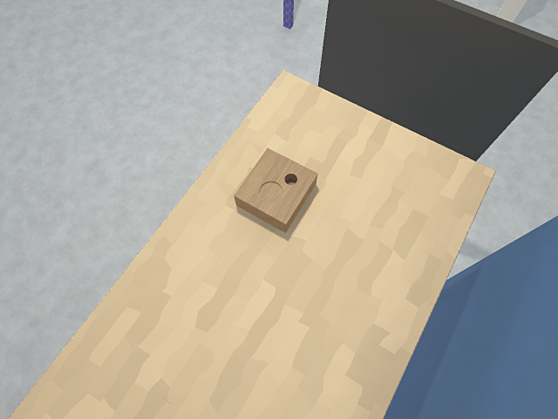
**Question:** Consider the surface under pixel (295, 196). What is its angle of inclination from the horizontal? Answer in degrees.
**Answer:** 0

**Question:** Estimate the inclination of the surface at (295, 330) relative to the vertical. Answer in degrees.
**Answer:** 90

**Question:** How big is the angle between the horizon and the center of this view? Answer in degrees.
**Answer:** 67

